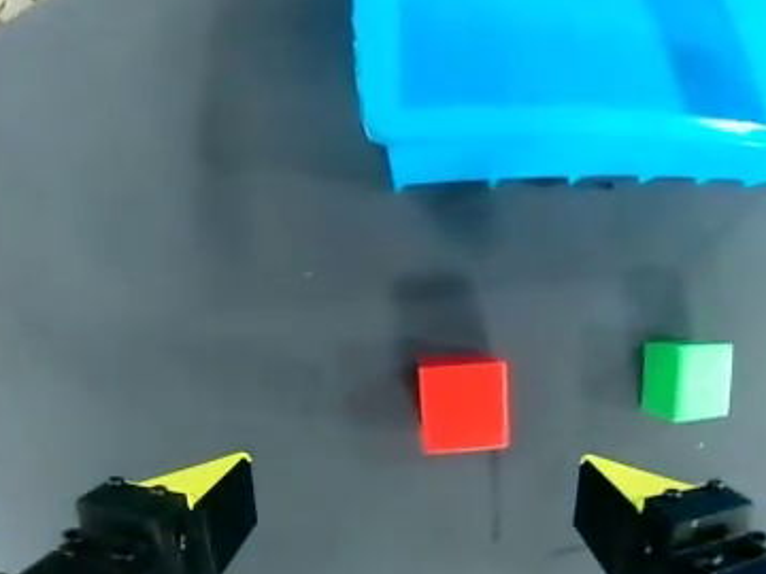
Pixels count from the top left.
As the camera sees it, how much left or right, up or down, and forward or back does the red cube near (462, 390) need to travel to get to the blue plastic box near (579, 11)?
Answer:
3 inches to the right, 7 inches up, 1 inch forward
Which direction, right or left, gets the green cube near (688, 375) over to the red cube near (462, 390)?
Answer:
left
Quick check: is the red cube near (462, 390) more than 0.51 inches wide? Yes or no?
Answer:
yes
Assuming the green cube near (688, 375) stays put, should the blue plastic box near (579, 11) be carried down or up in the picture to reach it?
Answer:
down
